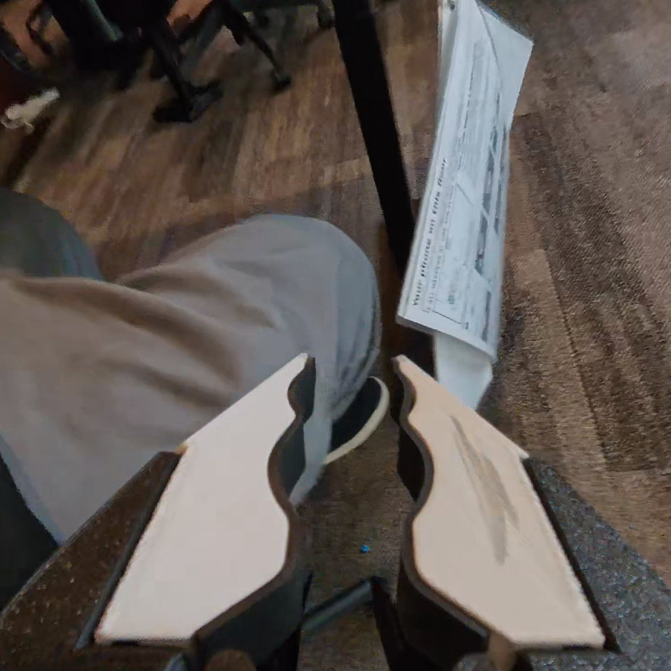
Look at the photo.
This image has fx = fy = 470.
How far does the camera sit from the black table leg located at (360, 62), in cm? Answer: 70.0 cm
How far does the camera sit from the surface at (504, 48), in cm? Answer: 57.4 cm
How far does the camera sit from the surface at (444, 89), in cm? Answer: 42.8 cm
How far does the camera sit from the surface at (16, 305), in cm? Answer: 24.9 cm
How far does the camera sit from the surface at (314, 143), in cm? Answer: 153.3 cm
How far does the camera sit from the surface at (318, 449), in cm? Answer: 30.2 cm
